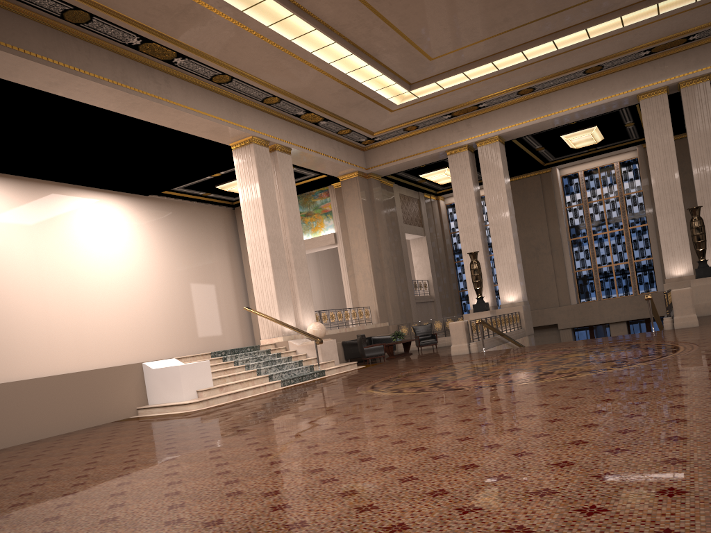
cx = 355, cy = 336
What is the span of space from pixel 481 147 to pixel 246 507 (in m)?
18.0

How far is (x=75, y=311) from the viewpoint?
56.3 ft

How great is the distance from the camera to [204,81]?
14249 mm

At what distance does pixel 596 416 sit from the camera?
4.79m

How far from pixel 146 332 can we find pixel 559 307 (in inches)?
628

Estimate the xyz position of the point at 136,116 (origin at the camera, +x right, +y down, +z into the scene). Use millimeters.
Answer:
(-4819, -4851, 13456)

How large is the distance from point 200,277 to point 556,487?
784 inches

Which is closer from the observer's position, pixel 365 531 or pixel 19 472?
pixel 365 531

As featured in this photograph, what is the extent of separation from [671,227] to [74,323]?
666 inches

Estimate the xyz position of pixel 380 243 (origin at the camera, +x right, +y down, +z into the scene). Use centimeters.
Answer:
(89, -326, 2149)

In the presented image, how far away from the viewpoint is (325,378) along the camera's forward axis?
13655 mm

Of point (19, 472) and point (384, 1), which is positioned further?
point (384, 1)

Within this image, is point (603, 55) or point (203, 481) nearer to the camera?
point (203, 481)

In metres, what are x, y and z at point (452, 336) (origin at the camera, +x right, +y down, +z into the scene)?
(2.36, -0.01, 14.92)

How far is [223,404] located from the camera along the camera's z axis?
429 inches

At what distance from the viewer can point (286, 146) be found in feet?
56.2

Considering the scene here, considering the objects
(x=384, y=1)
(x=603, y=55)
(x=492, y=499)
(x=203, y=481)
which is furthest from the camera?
(x=603, y=55)

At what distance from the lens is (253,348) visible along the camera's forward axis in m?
15.3

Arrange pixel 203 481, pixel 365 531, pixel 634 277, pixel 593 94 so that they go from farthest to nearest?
pixel 634 277, pixel 593 94, pixel 203 481, pixel 365 531

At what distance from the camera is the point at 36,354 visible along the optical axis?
16.0 meters

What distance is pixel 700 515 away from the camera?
2.45 metres

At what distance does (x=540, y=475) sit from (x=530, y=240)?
77.3ft

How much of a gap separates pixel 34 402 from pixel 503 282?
1419 cm
